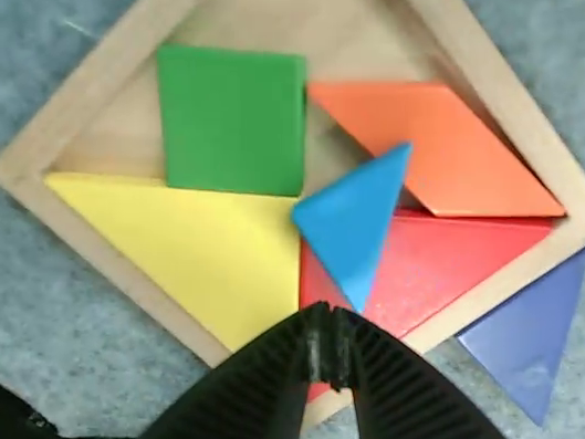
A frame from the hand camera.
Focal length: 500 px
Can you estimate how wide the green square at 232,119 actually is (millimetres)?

36 millimetres

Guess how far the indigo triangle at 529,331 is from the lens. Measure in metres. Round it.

0.15 metres

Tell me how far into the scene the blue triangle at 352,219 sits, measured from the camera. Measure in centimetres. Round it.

12 centimetres

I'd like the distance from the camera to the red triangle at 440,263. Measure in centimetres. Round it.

14 centimetres

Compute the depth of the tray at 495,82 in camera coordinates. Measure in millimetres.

122 millimetres

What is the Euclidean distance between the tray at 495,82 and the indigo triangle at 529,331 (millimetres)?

73 millimetres

